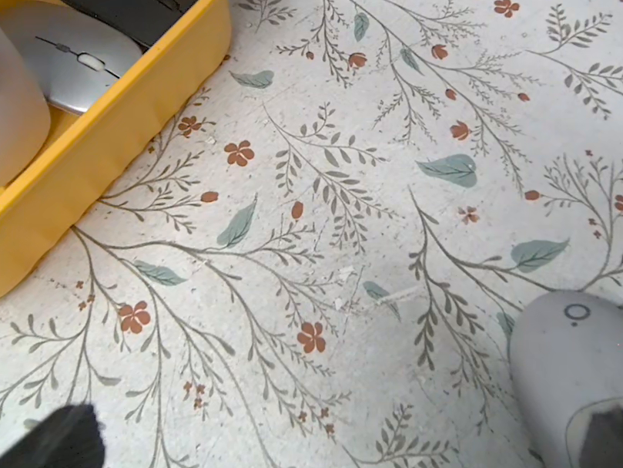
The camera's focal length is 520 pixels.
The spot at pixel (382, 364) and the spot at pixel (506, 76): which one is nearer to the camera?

spot at pixel (382, 364)

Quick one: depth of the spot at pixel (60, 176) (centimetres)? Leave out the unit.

24.4

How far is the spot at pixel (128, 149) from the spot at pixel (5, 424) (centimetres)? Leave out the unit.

12.7

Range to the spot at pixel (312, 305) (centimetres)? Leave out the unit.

26.6

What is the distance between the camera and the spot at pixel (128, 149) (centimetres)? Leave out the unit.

28.1

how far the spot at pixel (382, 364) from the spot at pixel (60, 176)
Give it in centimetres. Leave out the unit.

16.9

